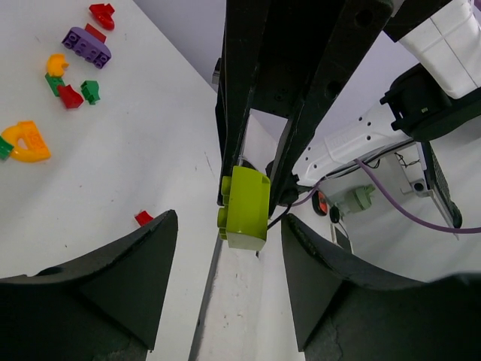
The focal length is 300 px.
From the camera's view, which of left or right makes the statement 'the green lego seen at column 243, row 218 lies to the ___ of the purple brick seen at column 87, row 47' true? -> right
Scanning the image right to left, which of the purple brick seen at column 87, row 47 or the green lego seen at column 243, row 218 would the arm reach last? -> the purple brick
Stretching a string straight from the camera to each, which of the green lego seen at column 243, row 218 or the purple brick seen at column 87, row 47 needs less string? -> the green lego
